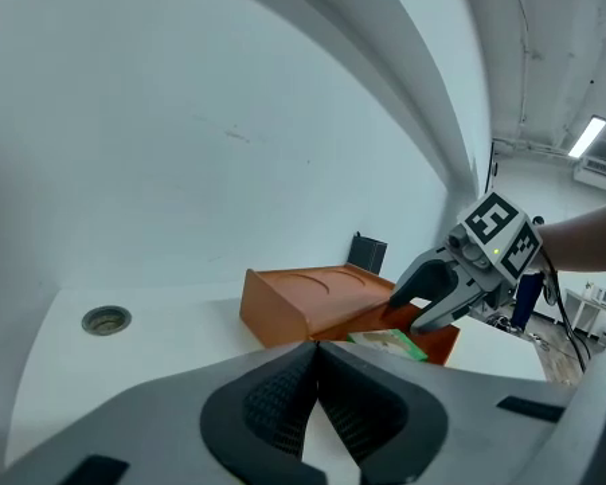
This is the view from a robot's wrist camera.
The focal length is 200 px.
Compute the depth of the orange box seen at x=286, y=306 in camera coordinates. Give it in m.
0.223 m
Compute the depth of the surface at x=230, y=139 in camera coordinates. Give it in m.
0.334 m
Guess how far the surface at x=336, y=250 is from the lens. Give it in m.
0.634 m
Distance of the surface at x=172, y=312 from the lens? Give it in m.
0.269 m
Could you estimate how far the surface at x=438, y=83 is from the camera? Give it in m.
0.532 m
